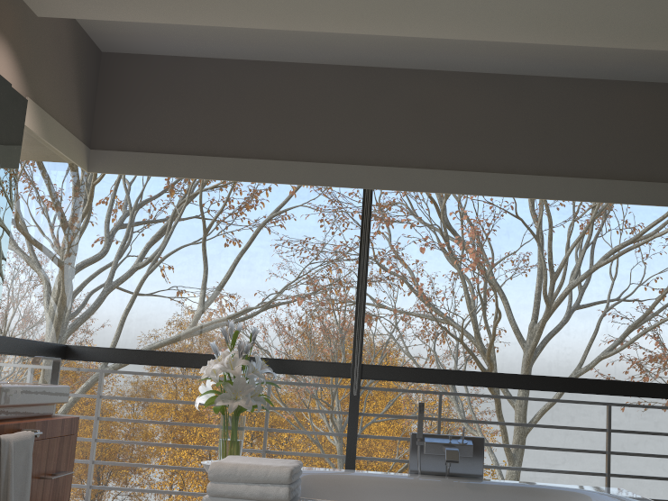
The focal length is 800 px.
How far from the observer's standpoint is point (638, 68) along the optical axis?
492 centimetres

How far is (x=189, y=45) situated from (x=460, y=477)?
122 inches

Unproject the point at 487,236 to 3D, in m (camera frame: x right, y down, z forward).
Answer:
(3.21, -0.29, 16.63)

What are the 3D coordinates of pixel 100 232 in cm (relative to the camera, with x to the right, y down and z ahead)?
(-220, -16, 763)

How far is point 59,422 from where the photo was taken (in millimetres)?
3716

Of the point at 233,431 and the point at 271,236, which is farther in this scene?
the point at 271,236

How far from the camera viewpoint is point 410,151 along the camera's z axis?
5.10 meters

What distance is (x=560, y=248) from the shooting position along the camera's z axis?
22.5 feet

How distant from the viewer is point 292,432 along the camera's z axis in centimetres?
832

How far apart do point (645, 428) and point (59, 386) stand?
469 cm

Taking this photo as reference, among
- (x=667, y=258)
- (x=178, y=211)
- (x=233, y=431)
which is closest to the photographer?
(x=233, y=431)

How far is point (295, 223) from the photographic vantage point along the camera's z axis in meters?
7.25

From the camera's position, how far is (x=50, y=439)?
143 inches

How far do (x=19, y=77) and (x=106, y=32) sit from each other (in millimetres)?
975

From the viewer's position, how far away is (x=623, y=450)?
6308 mm

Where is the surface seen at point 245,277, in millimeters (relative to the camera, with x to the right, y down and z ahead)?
(-778, 236, 7091)

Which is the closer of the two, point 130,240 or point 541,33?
point 541,33

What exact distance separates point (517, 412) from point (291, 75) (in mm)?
13889

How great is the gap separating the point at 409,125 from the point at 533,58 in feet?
2.83

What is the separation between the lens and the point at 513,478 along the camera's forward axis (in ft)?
55.2

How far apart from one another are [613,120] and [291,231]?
3.14 m

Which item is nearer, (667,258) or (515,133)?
(515,133)

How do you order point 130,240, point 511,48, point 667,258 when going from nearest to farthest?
point 511,48 < point 667,258 < point 130,240
